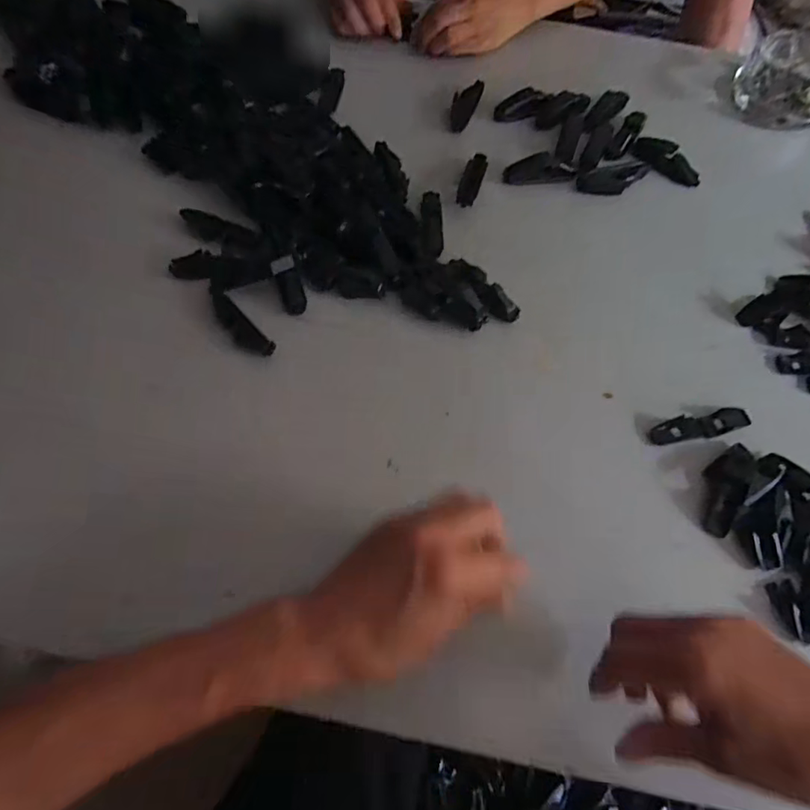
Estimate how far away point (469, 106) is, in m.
0.57
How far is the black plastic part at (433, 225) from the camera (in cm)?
50.1
